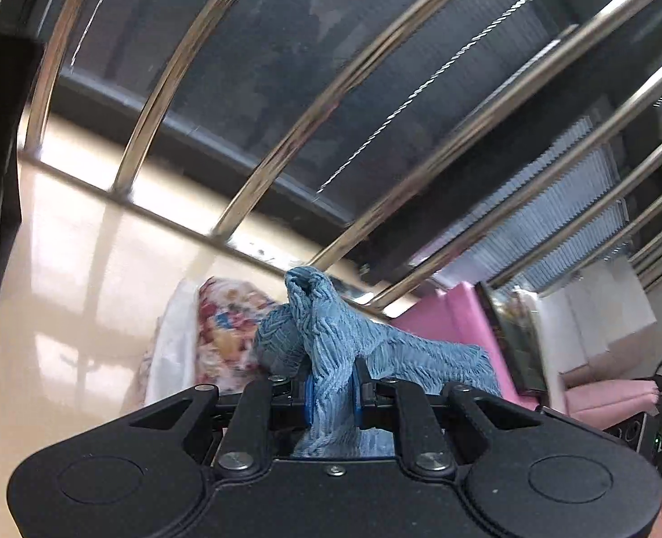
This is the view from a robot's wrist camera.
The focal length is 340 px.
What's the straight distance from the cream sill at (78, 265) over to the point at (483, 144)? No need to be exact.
0.48 meters

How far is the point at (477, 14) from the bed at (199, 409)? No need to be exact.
I can't see the bed here.

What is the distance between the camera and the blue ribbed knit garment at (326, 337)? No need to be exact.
0.13 meters

